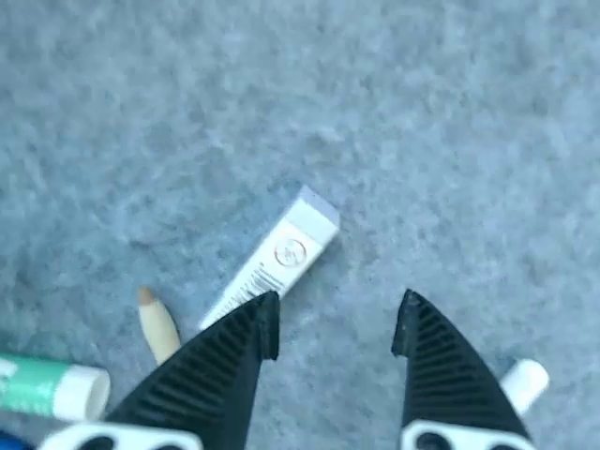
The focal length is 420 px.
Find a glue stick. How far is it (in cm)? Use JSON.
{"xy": [47, 388], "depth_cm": 15.8}
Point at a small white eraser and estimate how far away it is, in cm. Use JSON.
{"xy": [282, 251], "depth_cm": 13.2}
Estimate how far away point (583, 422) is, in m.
0.16
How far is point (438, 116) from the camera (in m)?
0.13
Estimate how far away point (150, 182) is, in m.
0.14
